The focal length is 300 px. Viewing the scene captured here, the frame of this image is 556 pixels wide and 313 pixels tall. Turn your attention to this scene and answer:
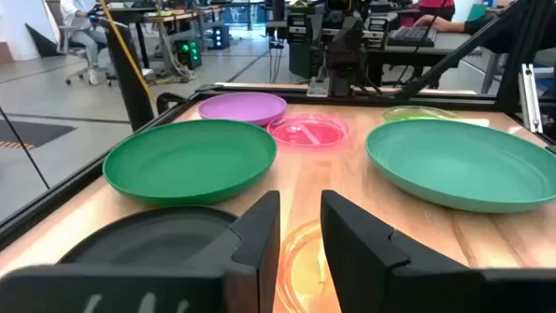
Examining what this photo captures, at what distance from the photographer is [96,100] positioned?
12.515 ft

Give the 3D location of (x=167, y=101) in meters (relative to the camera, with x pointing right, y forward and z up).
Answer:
(-0.274, 0.745, 0.137)

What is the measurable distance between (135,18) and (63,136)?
77.06 inches

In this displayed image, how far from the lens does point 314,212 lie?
37.1 centimetres

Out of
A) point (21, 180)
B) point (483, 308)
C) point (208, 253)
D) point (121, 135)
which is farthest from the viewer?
point (121, 135)

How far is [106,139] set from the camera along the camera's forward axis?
278.4 cm

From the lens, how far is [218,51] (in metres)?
5.218

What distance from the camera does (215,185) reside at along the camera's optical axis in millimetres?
428

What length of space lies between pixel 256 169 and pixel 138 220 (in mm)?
176

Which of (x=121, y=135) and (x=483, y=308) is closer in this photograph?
(x=483, y=308)

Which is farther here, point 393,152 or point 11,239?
point 393,152

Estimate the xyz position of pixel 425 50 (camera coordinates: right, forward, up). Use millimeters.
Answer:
(527, 1083, 377)

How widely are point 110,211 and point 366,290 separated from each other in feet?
1.296

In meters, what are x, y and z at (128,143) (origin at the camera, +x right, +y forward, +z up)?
(-0.239, 0.477, 0.021)

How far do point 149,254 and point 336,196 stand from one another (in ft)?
0.893

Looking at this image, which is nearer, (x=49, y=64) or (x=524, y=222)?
(x=524, y=222)

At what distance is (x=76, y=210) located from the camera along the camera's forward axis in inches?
15.21

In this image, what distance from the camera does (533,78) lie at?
61.7 cm

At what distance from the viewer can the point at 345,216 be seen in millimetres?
84

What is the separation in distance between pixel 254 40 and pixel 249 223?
5.602 metres

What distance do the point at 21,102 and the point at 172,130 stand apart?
4536 millimetres

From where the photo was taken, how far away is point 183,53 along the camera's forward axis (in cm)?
441.1

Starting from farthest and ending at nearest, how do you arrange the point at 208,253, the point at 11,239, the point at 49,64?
1. the point at 49,64
2. the point at 11,239
3. the point at 208,253
